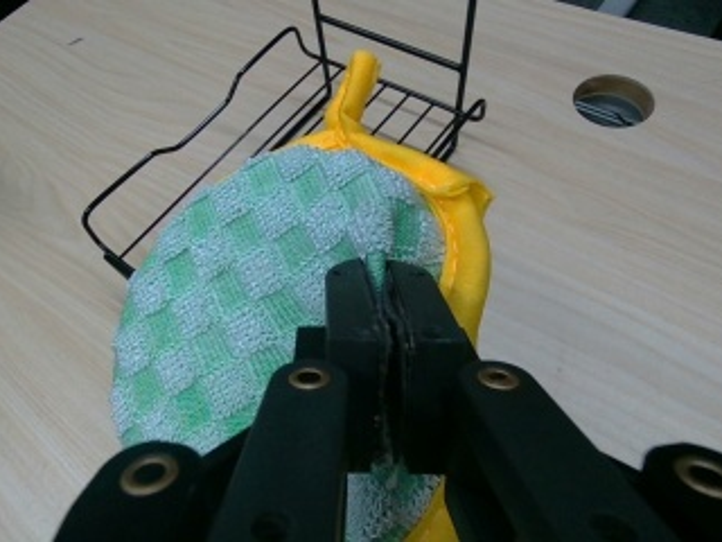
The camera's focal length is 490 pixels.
| the rack located at (x=195, y=159) → the point at (x=671, y=136) length | 31.4 cm |
| the point at (x=165, y=91) observed depth | 39.1 cm |
| camera-to-rack located at (x=195, y=159) distance | 34.9 cm |
| farthest of the point at (x=434, y=256) and the point at (x=626, y=315) | the point at (x=626, y=315) |
